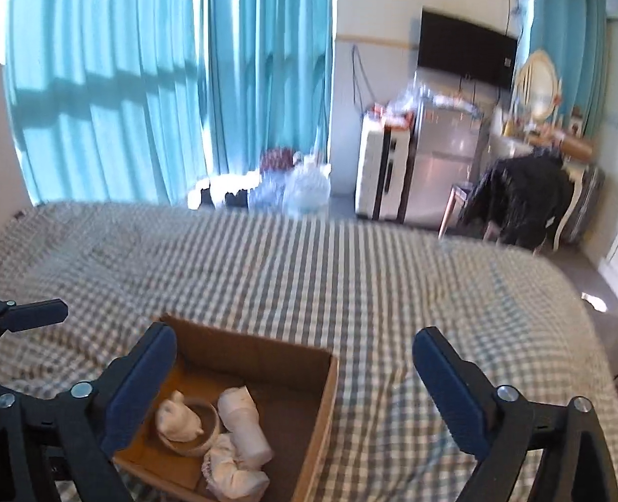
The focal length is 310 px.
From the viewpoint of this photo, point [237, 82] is 1.96 m away.
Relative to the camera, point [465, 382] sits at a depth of 0.08 m.
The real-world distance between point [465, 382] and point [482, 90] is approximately 2.30 m.
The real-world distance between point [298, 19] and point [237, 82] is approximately 0.65 m.
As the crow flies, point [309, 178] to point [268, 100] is 0.90 m.
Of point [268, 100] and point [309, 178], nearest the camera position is point [309, 178].
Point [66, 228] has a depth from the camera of 0.61 m.
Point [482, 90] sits 1.69 m from the camera.
